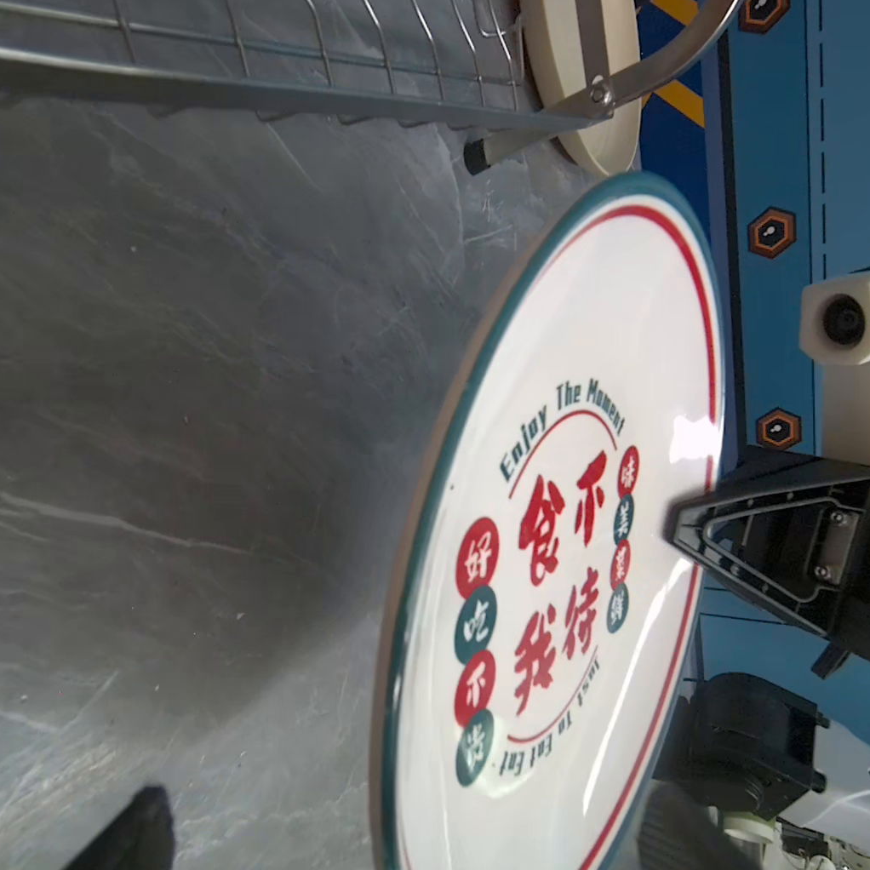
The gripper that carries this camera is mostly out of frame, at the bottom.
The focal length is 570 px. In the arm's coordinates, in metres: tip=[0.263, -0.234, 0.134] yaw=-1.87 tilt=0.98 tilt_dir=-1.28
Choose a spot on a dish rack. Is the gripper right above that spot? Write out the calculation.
Dish rack: at (411, 57)
Spot straight below the gripper: (396, 819)
Offset right in the image ≈ 0.155 m
Offset up in the image ≈ 0.262 m
Image right, in the arm's axes = (cos(yaw), sin(yaw)) = (cos(-1.87), sin(-1.87)) = (-0.295, -0.956)
Image up, in the arm's axes = (-sin(yaw), cos(yaw)) = (0.956, -0.295)
Move = offset right · image right + offset up · image up = 0.155 · (-0.295, -0.956) + 0.262 · (0.956, -0.295) = (0.205, -0.225) m
Target = tip + move = (0.263, -0.234) + (0.205, -0.225) = (0.468, -0.459) m
Length of the move = √(0.205² + (-0.225)²) = 0.304 m
Lined up (within 0.02 m)? 0.304 ≥ 0.02, so no
